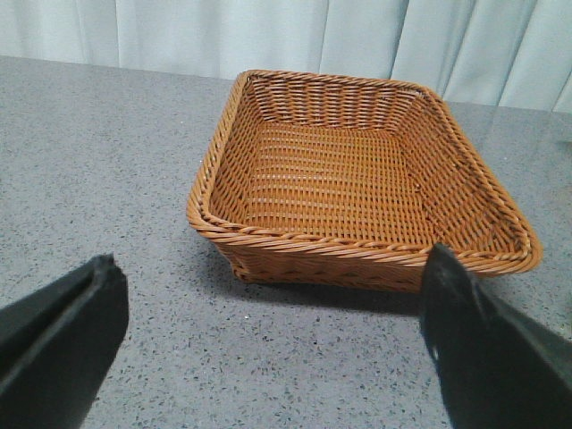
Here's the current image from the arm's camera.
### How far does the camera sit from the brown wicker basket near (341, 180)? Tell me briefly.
44.9 cm from the camera.

